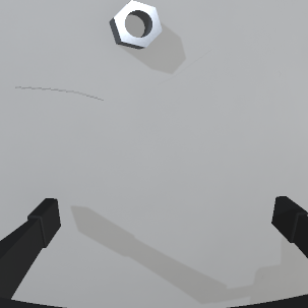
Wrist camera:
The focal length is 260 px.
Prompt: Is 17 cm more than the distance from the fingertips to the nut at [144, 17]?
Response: yes

